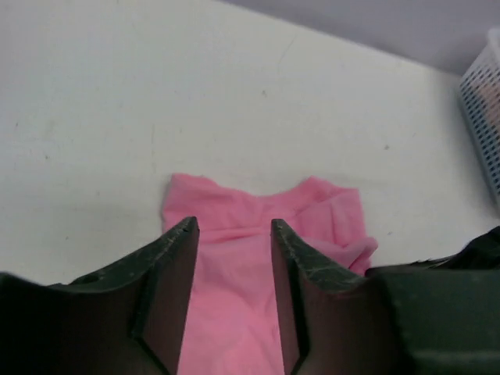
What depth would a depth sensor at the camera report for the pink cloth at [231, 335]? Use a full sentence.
Along the camera's viewing axis, the pink cloth is 27.7 cm out.

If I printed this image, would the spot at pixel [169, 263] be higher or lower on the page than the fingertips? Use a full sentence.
In the image, the spot at pixel [169, 263] appears lower than the fingertips.

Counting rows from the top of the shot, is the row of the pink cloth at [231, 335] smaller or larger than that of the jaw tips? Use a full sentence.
The row number is larger for the pink cloth at [231, 335].

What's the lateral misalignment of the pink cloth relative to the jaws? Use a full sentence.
Measured left/right from the fingertips, the pink cloth sits 0.6 cm left.

